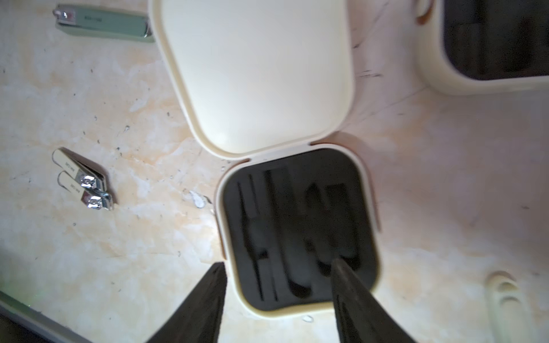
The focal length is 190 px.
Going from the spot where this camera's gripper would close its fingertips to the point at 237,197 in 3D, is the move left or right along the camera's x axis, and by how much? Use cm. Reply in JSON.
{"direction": "left", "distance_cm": 2.8}

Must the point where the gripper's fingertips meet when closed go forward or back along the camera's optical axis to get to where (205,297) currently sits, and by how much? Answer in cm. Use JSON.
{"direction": "back", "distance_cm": 1.9}

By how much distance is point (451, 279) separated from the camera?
5.49 inches

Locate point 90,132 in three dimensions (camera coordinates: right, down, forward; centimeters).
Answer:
(-16.2, -3.0, 16.9)

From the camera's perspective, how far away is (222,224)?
151mm

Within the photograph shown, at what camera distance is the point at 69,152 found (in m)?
0.17

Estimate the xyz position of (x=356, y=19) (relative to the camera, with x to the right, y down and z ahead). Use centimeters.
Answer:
(5.9, -10.1, 13.8)

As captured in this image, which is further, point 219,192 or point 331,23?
point 219,192

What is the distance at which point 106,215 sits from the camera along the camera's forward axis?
0.557ft

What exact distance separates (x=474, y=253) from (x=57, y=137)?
350 millimetres

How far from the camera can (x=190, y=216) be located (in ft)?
0.53

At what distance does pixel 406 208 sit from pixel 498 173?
0.06m

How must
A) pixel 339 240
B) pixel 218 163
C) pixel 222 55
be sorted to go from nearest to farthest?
pixel 222 55 < pixel 339 240 < pixel 218 163

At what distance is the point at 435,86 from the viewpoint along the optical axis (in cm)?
13.4

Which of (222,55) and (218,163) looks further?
(218,163)

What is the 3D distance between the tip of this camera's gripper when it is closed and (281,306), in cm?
6.7

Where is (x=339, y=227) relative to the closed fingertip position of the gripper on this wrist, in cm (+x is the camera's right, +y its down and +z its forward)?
(4.5, -1.3, 3.9)

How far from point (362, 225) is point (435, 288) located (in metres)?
0.07

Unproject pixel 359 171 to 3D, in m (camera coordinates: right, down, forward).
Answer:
(0.058, 0.001, 0.131)

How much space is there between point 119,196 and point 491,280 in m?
0.30

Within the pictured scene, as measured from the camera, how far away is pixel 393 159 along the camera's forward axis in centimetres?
14.1

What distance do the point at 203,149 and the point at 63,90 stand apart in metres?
0.14

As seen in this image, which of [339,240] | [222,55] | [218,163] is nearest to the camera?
[222,55]

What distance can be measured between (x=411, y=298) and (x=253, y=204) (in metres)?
0.13

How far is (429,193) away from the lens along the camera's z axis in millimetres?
139

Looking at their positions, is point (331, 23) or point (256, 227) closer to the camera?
point (331, 23)

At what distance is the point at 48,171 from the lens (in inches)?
6.87
